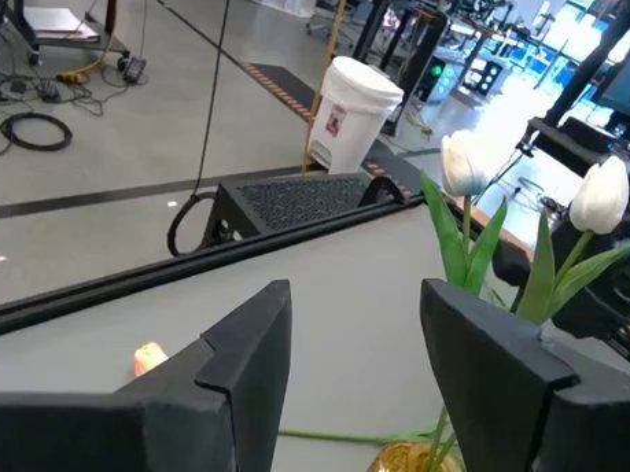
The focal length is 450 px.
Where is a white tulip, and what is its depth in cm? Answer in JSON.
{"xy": [599, 205], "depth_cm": 27.0}
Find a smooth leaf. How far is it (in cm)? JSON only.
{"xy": [442, 218], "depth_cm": 30.6}
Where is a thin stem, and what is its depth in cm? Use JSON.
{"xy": [579, 246], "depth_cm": 28.6}
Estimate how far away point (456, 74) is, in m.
4.550
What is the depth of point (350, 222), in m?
0.720
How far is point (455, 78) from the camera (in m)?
4.561
